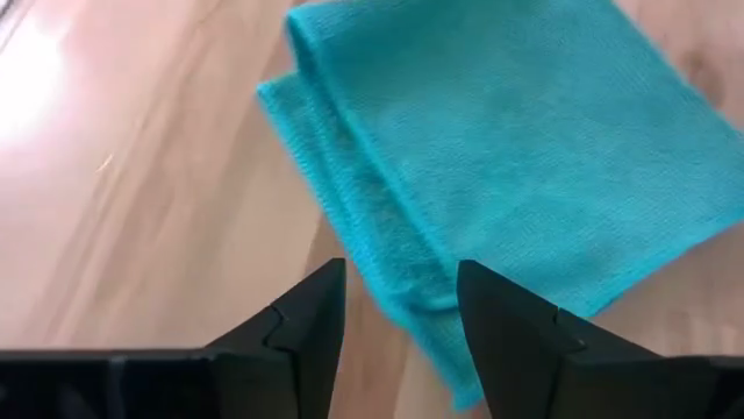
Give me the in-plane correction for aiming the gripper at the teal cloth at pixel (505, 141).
right: 4 cm and up: 3 cm

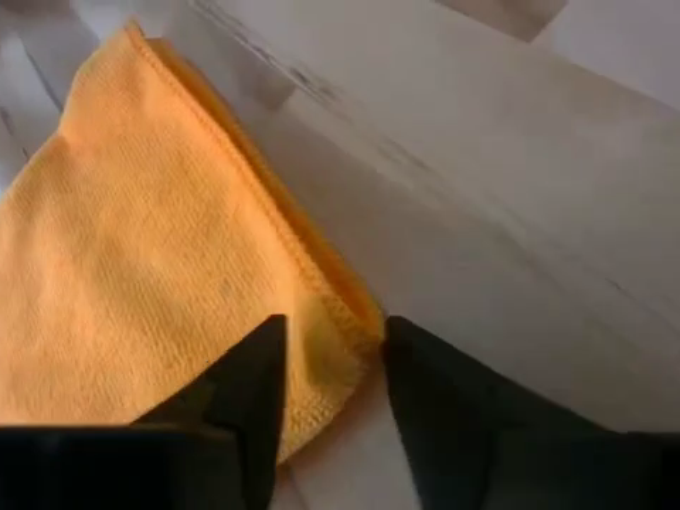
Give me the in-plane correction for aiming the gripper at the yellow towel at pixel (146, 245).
left: 7 cm and up: 0 cm

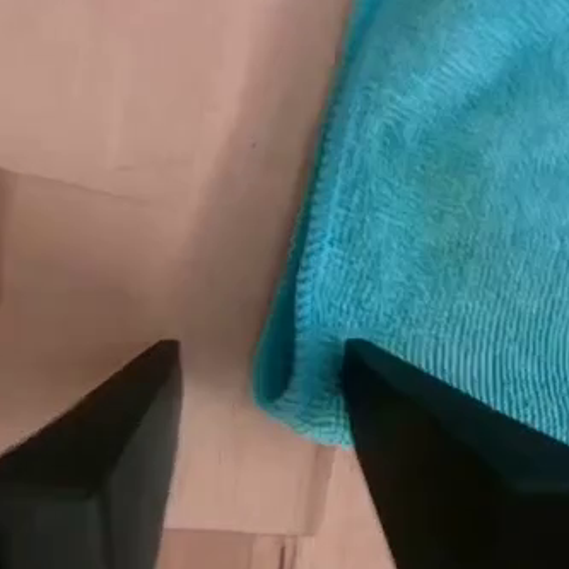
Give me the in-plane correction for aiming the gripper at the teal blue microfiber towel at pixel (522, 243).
right: 5 cm and up: 2 cm

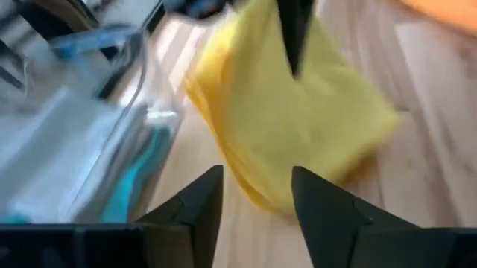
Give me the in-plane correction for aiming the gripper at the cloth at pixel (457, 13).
right: 22 cm and up: 9 cm

